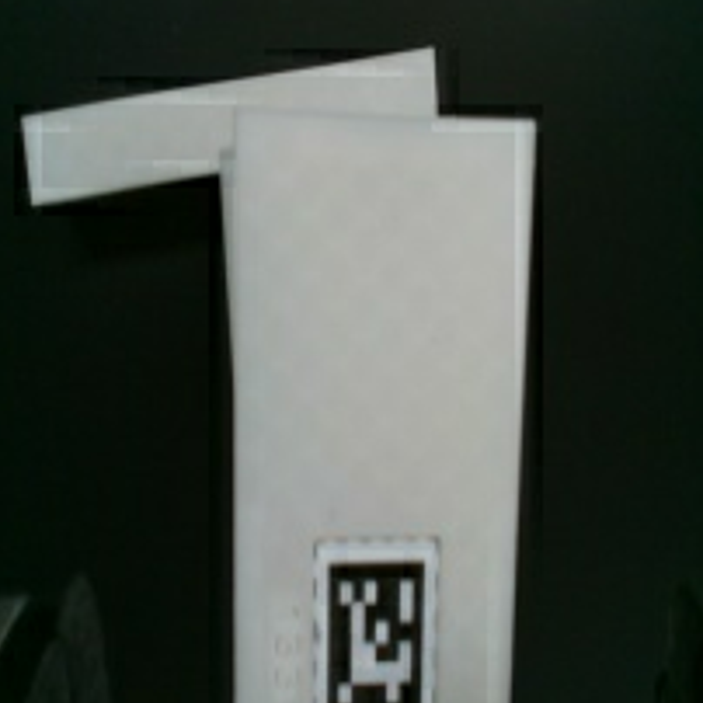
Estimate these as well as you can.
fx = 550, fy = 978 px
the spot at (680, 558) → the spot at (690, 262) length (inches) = 3.6
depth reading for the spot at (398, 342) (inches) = 4.2
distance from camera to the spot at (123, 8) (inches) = 9.9
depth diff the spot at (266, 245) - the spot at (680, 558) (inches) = -7.8
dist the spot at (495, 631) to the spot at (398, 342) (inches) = 1.5
